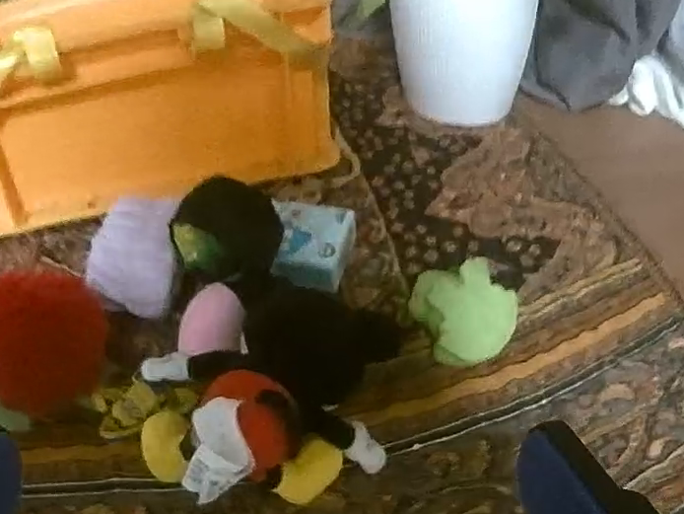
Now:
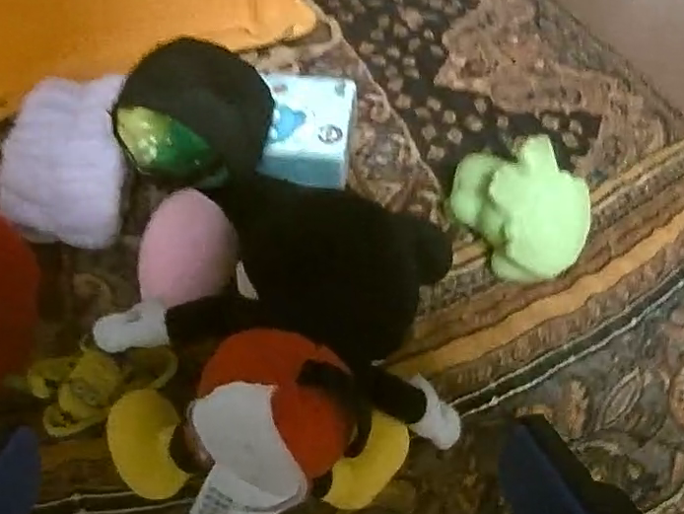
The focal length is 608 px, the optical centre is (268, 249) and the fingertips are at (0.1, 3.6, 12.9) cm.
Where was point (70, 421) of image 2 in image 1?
[119, 428]
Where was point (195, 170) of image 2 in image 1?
[221, 270]
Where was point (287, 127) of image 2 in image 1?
[296, 244]
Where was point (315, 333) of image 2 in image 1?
[277, 377]
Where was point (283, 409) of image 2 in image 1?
[245, 418]
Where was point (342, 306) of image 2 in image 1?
[302, 365]
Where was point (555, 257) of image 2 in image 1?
[479, 348]
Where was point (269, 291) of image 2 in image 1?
[255, 349]
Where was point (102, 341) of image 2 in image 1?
[145, 375]
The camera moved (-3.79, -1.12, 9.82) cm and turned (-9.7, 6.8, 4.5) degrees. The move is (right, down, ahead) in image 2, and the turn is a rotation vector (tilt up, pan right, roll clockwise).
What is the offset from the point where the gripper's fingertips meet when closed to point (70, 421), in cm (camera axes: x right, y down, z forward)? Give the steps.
Same point in image 1: (119, 428)
Lens distortion: significant, but it mostly cancels in the depth
Corrected for the turn = (119, 428) rotated by (9.7, -6.8, -4.5) degrees = (58, 339)
Shift in y = 339 - 421 = -82 px
Pixels from centre = 339 - 249 = 90 px
Depth = (focal length * move down - pixels from centre * move ahead) / shift = (608 * (-1.12) - 90 * 9.82) / (-82) = (-680.96 - 883.8) / (-82) = -1564.76 / (-82) = 19.1 cm
Right of the camera ~ -6.6 cm
Down from the camera ~ 5.8 cm
From the fingertips = (right, down, depth) - fingertips = (-6.6, 5.8, 19.1) - (0.1, 3.6, 12.9) = (-6.7, 2.2, 6.2) cm
Would the fingertips close on that exact spot? no
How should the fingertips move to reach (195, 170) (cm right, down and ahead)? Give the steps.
Same point in image 1: (221, 270)
Lens distortion: small
Corrected for the turn = (221, 270) rotated by (9.7, -6.8, -4.5) degrees = (144, 173)
Shift in x = 144 - 195 = -51 px
Pixels from centre = 144 - 268 = -124 px
Depth = (focal length * move right - pixels from centre * move ahead) / shift = (608 * (-3.79) - (-124) * 9.82) / (-51) = (-2304.32 - (-1217.68)) / (-51) = -1086.64 / (-51) = 21.3 cm
Right of the camera = (x - centre x) * depth / focal length = (195 - 268) * 21.3 / 608 = -2.6 cm
Down from the camera = (y - centre y) * depth / focal length = (170 - 249) * 21.3 / 608 = -2.8 cm
From the fingertips = (right, down, depth) - fingertips = (-2.6, -2.8, 21.3) - (0.1, 3.6, 12.9) = (-2.7, -6.4, 8.4) cm
Would the fingertips close on that exact spot? no
